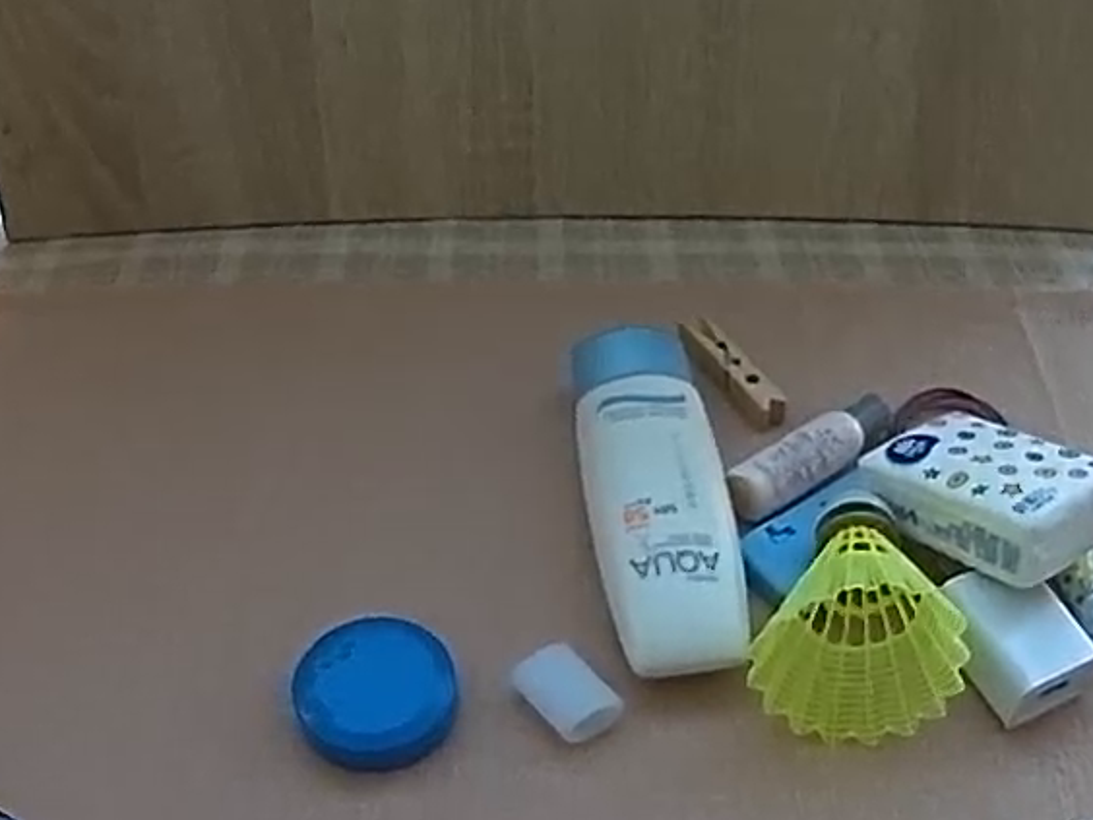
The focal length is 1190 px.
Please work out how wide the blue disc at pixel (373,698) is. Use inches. That'd be about 2.0 in.
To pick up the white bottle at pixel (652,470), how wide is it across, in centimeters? Somewhere near 4.5 cm.
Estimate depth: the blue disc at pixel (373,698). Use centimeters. It's 34.3 cm away.
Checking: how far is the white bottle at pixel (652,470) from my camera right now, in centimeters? It's about 38.6 cm away.
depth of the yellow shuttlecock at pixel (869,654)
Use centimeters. Somewhere near 32.8 cm.
